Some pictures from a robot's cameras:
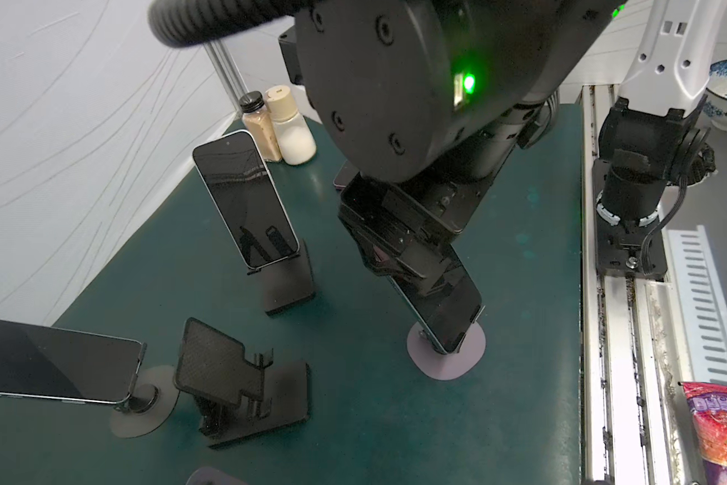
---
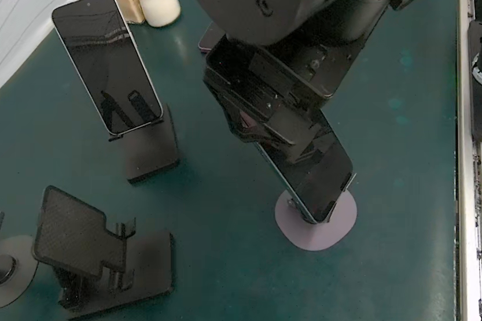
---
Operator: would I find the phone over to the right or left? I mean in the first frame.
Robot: left
